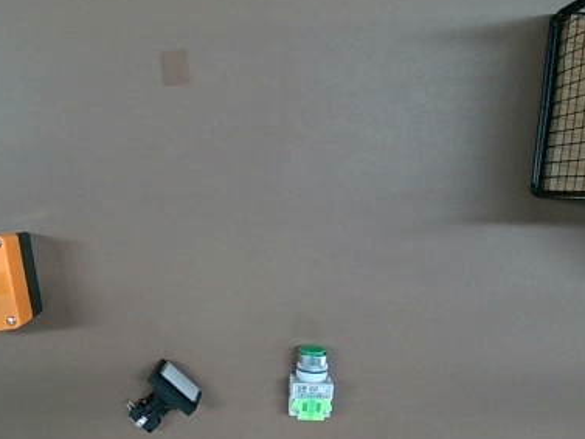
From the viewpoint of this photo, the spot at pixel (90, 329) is 53.2 centimetres away.
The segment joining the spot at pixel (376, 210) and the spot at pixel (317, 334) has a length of 12.5 centimetres.
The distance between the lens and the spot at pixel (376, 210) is 55.6 centimetres.
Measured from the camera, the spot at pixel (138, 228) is 53.3 centimetres away.
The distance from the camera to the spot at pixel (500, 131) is 56.5 centimetres.
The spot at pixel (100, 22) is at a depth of 52.3 centimetres.
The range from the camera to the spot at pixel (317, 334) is 55.5 centimetres.
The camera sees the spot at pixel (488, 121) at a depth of 56.3 centimetres.
